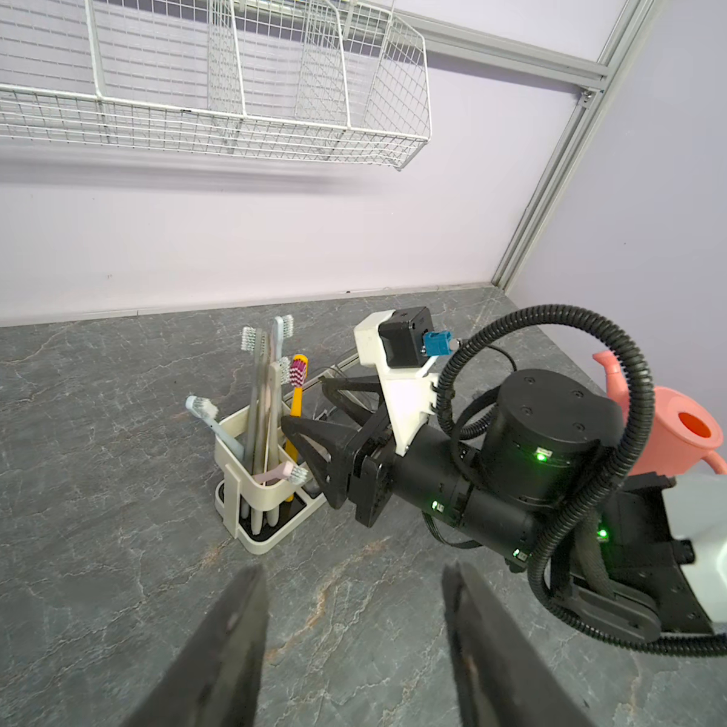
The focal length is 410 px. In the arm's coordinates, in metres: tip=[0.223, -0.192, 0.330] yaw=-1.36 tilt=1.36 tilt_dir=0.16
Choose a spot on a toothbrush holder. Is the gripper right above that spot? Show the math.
Toothbrush holder: pixel (241, 491)
Where the gripper would land: below the image
Gap right in the image ≈ -0.041 m
Gap up in the image ≈ 0.163 m
Image right, in the arm's axes = (cos(yaw), sin(yaw)) = (cos(-1.36), sin(-1.36)) = (0.209, -0.978)
Image up, in the arm's axes = (-sin(yaw), cos(yaw)) = (0.978, 0.209)
Move = gap right × image right + gap up × image up = -0.041 × (0.209, -0.978) + 0.163 × (0.978, 0.209) = (0.151, 0.074) m
Target = tip + move = (0.223, -0.192) + (0.151, 0.074) = (0.374, -0.118) m
Distance to move = √(0.151² + 0.074²) = 0.168 m
Lined up (within 0.02 m)? 0.168 ≥ 0.02, so no
